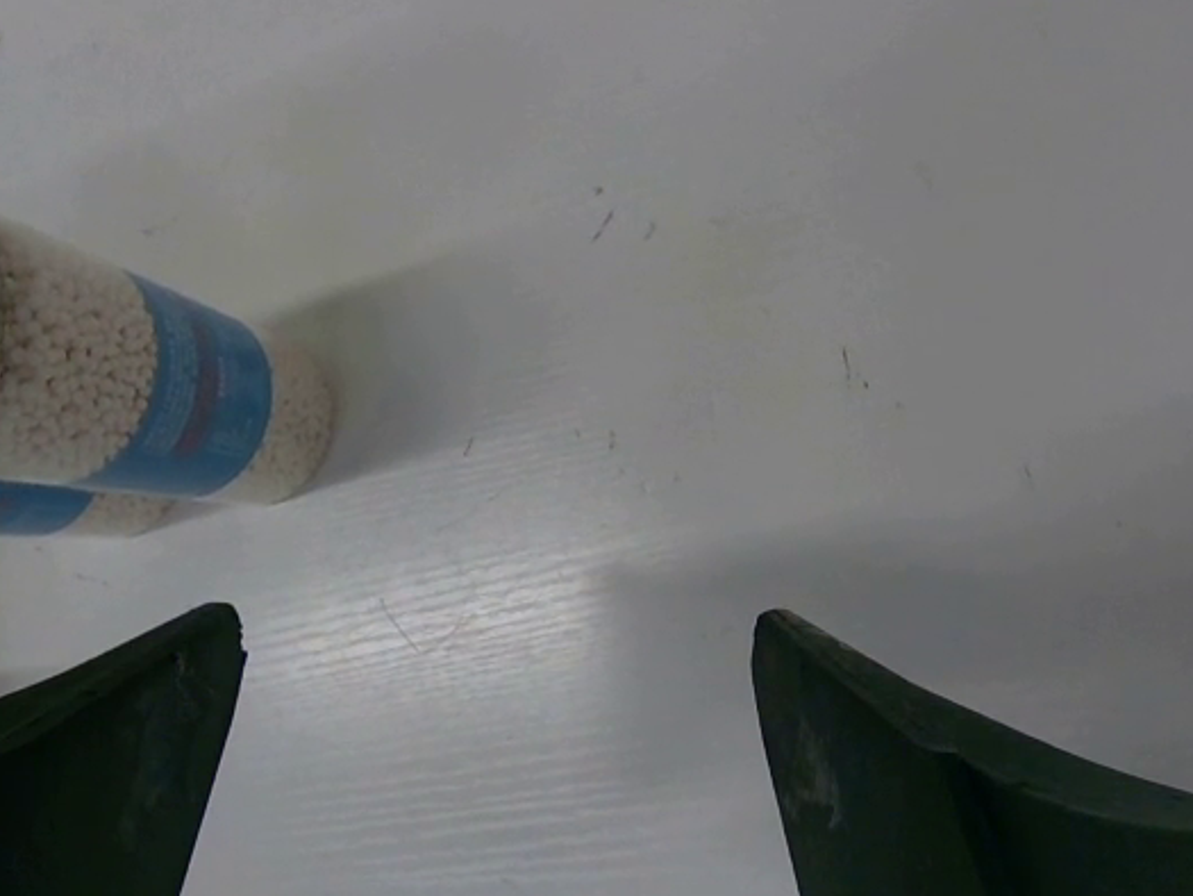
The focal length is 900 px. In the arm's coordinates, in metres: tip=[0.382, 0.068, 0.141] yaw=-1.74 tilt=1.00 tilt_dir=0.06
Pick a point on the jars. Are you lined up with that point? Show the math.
Jars: pixel (7, 371)
Where the gripper would land if it went straight down: (647, 613)
Offset right in the picture ≈ -0.102 m
Offset up in the picture ≈ 0.050 m
Picture right, in the arm's axes = (cos(yaw), sin(yaw)) = (cos(-1.74), sin(-1.74)) = (-0.168, -0.986)
Picture up, in the arm's axes = (-sin(yaw), cos(yaw)) = (0.986, -0.168)
Move = offset right · picture right + offset up · picture up = -0.102 · (-0.168, -0.986) + 0.050 · (0.986, -0.168) = (0.066, 0.092) m
Target = tip + move = (0.382, 0.068) + (0.066, 0.092) = (0.448, 0.160) m
Distance to move = √(0.066² + 0.092²) = 0.113 m
Lined up (within 0.02 m)? 0.113 ≥ 0.02, so no
